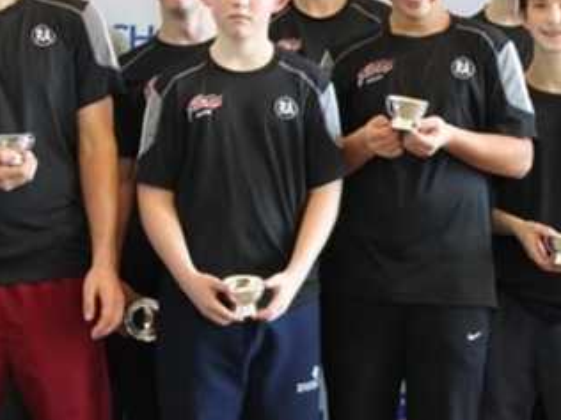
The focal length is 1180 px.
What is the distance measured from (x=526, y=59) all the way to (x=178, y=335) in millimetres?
1141

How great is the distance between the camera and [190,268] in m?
2.71

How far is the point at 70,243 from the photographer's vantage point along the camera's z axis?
2.84m

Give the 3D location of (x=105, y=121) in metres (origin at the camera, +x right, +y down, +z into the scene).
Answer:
(-0.41, -0.21, 2.86)

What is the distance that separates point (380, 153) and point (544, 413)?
99 centimetres

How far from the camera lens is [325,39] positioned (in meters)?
3.27

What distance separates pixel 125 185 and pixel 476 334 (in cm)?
96

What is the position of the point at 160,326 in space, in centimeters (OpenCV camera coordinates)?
(-29, 28, 289)

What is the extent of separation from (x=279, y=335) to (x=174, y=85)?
2.08 feet

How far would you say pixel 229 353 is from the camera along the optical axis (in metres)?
2.78

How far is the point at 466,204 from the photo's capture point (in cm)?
280

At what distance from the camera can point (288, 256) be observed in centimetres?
277

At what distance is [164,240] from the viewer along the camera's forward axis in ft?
8.98

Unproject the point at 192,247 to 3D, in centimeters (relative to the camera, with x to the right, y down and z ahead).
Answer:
(-20, 9, 276)

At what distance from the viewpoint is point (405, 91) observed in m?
2.80

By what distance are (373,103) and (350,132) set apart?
10 centimetres

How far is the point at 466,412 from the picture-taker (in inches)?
111

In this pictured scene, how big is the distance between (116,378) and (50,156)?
2.25 ft
